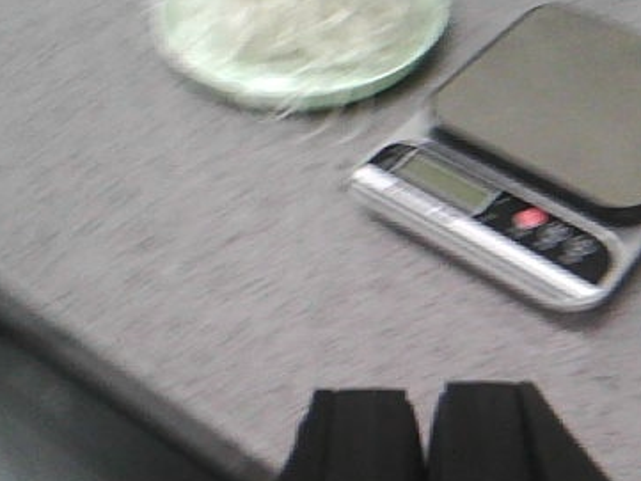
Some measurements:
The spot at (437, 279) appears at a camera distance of 0.433 m.
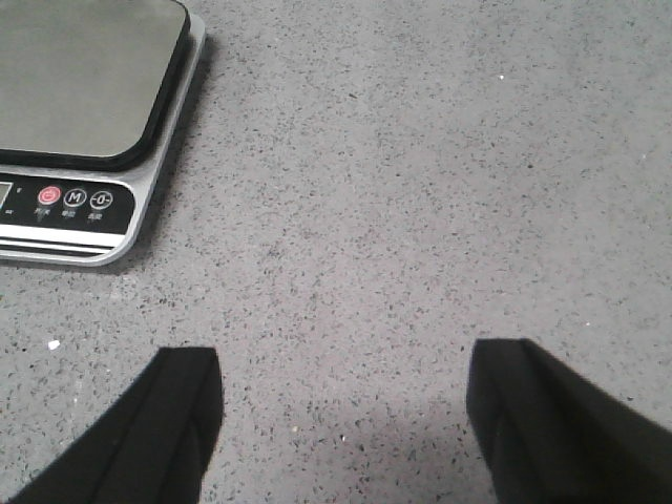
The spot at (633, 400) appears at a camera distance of 0.253 m.
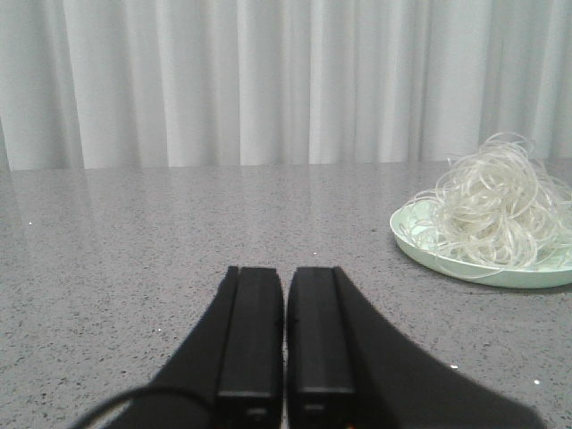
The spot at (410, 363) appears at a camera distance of 0.071 m.
